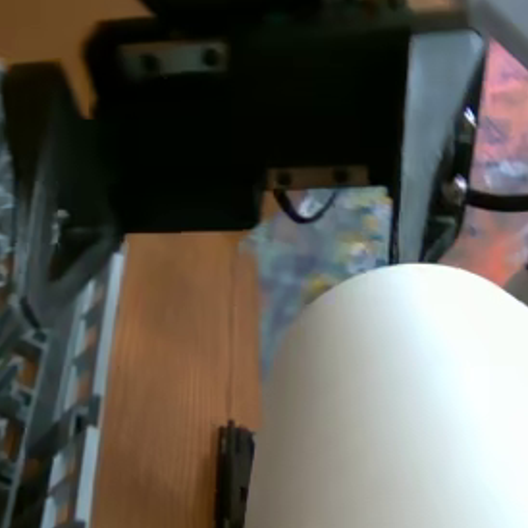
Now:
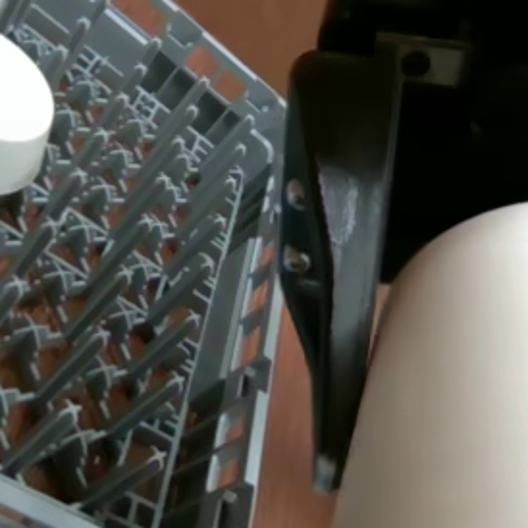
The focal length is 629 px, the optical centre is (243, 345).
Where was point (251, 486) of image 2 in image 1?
[83, 522]
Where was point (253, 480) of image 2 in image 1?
[84, 516]
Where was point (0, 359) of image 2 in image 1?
out of view
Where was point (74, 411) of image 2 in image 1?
out of view
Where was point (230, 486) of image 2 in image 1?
[63, 526]
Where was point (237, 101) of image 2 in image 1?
hidden
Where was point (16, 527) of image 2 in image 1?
out of view
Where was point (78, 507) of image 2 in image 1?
out of view
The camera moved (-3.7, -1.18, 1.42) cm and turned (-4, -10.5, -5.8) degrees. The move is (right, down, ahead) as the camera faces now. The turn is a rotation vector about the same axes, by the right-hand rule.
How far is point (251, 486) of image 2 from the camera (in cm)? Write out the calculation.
Same point in image 1: (83, 522)
Lens distortion: small
Corrected for the turn = (83, 522) rotated by (4, 10.5, 5.8) degrees = (189, 460)
Shift in x = 189 − 251 = -62 px
Pixels from centre = 189 − 243 = -54 px
Depth = (focal length × move right − pixels from centre × move ahead) ÷ shift = (629 × (-3.7) − (-54) × 1.42) ÷ (-62) = (-2327.3 − (-76.68)) ÷ (-62) = -2250.62 ÷ (-62) = 36.3 cm
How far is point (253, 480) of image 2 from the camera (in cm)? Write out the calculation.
Same point in image 1: (84, 516)
Lens distortion: small
Corrected for the turn = (84, 516) rotated by (4, 10.5, 5.8) degrees = (190, 455)
Shift in x = 190 − 253 = -63 px
Pixels from centre = 190 − 243 = -53 px
Depth = (focal length × move right − pixels from centre × move ahead) ÷ shift = (629 × (-3.7) − (-53) × 1.42) ÷ (-63) = (-2327.3 − (-75.26)) ÷ (-63) = -2252.04 ÷ (-63) = 35.7 cm
